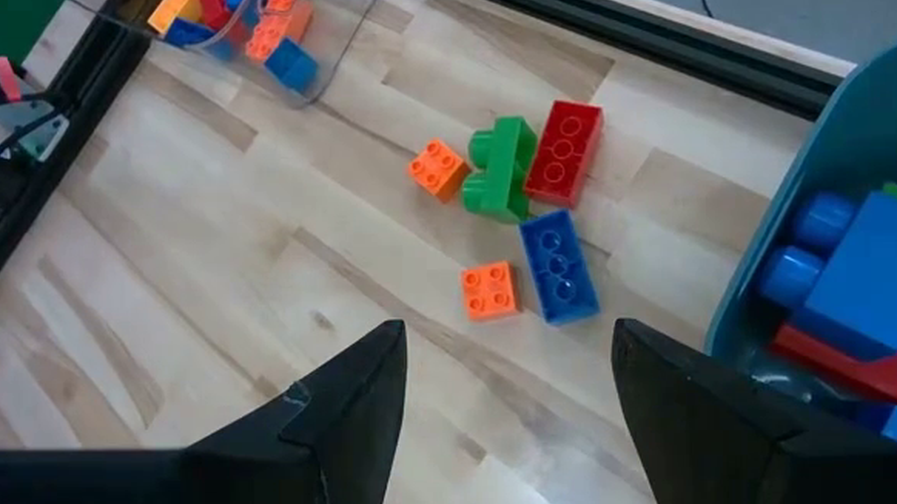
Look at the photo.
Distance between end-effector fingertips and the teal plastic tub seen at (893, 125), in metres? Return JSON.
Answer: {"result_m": 0.213}
